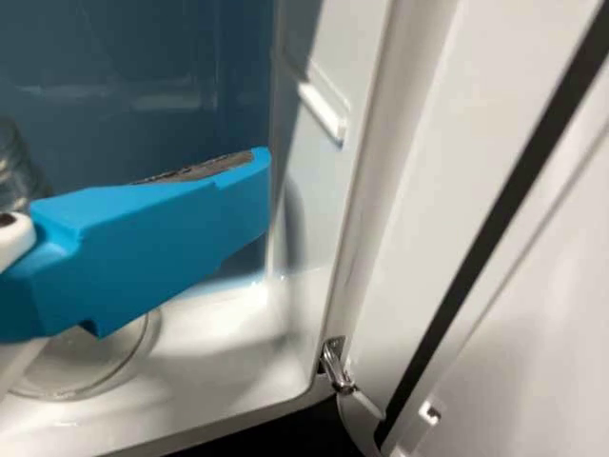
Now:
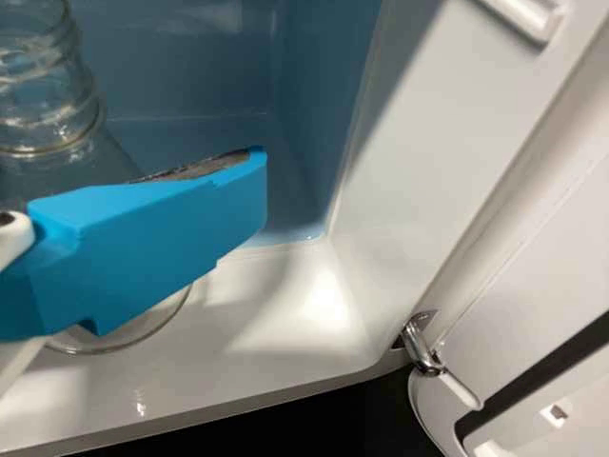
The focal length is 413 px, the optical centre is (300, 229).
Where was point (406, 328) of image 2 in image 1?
[323, 354]
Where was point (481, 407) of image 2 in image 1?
[384, 418]
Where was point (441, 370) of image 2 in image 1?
[353, 388]
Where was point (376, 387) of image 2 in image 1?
[315, 412]
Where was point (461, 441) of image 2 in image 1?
[380, 451]
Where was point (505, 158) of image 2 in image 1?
[344, 214]
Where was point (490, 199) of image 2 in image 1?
[344, 243]
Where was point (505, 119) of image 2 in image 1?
[340, 186]
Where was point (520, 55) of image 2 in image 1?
[339, 144]
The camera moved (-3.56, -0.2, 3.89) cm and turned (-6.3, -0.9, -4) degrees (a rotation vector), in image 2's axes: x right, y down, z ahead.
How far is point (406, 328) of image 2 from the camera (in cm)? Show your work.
Match in image 1: (323, 354)
Lens distortion: small
Corrected for the turn = (323, 354) rotated by (6.3, 0.9, 4) degrees = (322, 307)
Shift in x = 322 - 406 = -84 px
Pixels from centre = 322 - 300 = 22 px
Depth = (focal length * move right - pixels from centre * move ahead) / shift = (413 * (-3.56) - 22 * 3.89) / (-84) = (-1470.28 - 85.58) / (-84) = -1555.86 / (-84) = 18.5 cm
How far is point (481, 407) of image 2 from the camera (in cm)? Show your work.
Match in image 1: (384, 418)
Lens distortion: small
Corrected for the turn = (384, 418) rotated by (6.3, 0.9, 4) degrees = (376, 371)
Shift in x = 376 - 481 = -105 px
Pixels from centre = 376 - 300 = 76 px
Depth = (focal length * move right - pixels from centre * move ahead) / shift = (413 * (-3.56) - 76 * 3.89) / (-105) = (-1470.28 - 295.64) / (-105) = -1765.92 / (-105) = 16.8 cm
